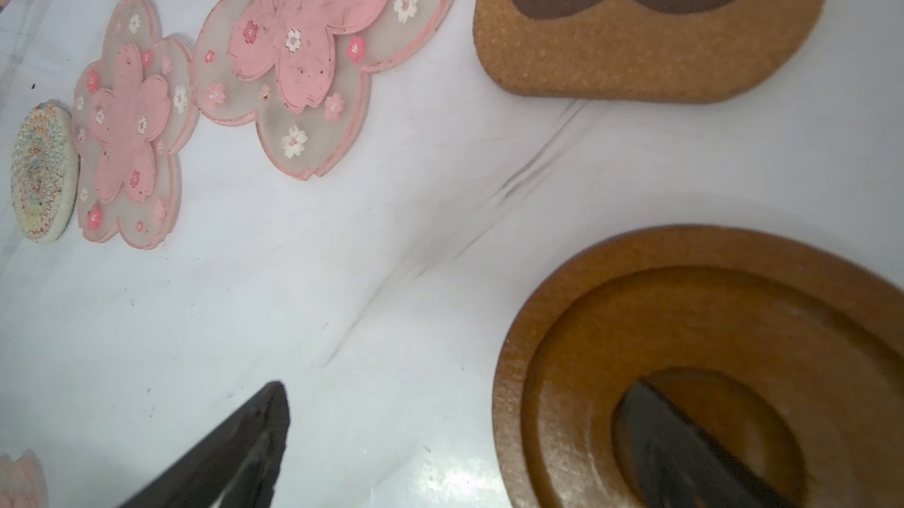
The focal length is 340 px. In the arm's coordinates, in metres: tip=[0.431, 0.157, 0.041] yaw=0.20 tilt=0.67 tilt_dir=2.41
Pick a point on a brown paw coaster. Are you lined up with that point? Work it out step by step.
Brown paw coaster: pixel (664, 9)
Going straight down, the gripper lands at: (482, 365)
Offset right in the image ≈ 0.057 m
Offset up in the image ≈ 0.100 m
Image right, in the arm's axes = (cos(yaw), sin(yaw)) = (cos(0.20), sin(0.20)) = (0.980, 0.199)
Image up, in the arm's axes = (-sin(yaw), cos(yaw)) = (-0.199, 0.980)
Move = offset right × image right + offset up × image up = 0.057 × (0.980, 0.199) + 0.100 × (-0.199, 0.980) = (0.036, 0.109) m
Goal = tip + move = (0.431, 0.157) + (0.036, 0.109) = (0.467, 0.266) m
Length of the move = √(0.036² + 0.109²) = 0.115 m
Lined up (within 0.02 m)? 0.115 ≥ 0.02, so no
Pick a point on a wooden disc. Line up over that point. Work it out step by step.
Wooden disc: pixel (800, 357)
Going straight down, the gripper lands at: (482, 365)
Offset right in the image ≈ 0.080 m
Offset up in the image ≈ 0.016 m
Image right, in the arm's axes = (cos(yaw), sin(yaw)) = (cos(0.20), sin(0.20)) = (0.980, 0.199)
Image up, in the arm's axes = (-sin(yaw), cos(yaw)) = (-0.199, 0.980)
Move = offset right × image right + offset up × image up = 0.080 × (0.980, 0.199) + 0.016 × (-0.199, 0.980) = (0.075, 0.032) m
Goal = tip + move = (0.431, 0.157) + (0.075, 0.032) = (0.506, 0.189) m
Length of the move = √(0.075² + 0.032²) = 0.082 m
Lined up to begin with (within 0.02 m)? 0.082 ≥ 0.02, so no
